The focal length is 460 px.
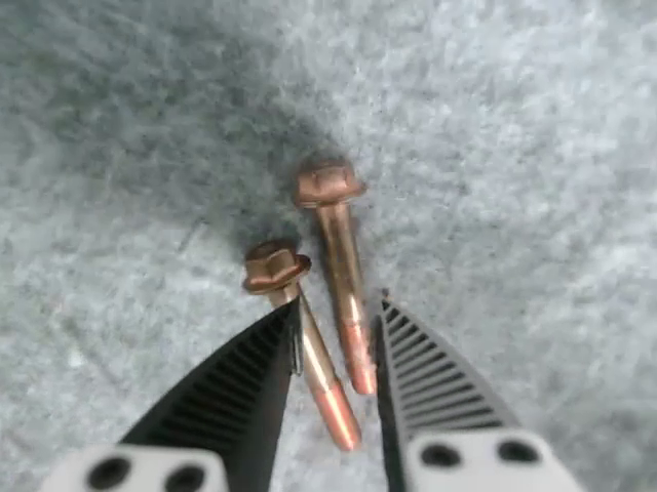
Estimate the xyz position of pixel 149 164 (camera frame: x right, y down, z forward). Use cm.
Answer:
(-5.1, -2.3, 13.3)

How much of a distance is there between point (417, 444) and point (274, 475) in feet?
0.345

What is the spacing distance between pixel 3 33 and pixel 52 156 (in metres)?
0.034

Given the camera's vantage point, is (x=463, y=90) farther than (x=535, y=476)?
Yes

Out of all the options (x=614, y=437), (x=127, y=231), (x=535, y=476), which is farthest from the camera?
(x=614, y=437)

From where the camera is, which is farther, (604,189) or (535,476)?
(604,189)

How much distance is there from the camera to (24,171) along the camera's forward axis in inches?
5.21

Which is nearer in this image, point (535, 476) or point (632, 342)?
point (535, 476)

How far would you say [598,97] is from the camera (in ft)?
0.434

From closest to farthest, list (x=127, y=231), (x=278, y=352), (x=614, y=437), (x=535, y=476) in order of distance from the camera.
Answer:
1. (x=535, y=476)
2. (x=278, y=352)
3. (x=127, y=231)
4. (x=614, y=437)

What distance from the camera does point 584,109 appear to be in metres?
0.133

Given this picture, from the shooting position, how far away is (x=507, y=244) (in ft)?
0.466

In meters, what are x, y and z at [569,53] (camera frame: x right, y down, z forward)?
(0.067, -0.054, 0.129)

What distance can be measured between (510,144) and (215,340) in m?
0.107

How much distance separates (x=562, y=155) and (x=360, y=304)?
73mm

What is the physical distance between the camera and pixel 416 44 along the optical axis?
0.418ft

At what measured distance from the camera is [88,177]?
0.437 ft

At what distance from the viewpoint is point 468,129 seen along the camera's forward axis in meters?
0.133

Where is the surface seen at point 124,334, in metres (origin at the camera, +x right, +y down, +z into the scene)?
(-0.063, 0.028, 0.144)

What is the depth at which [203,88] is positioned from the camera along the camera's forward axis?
12.8 cm

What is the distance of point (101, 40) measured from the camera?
12.5 centimetres
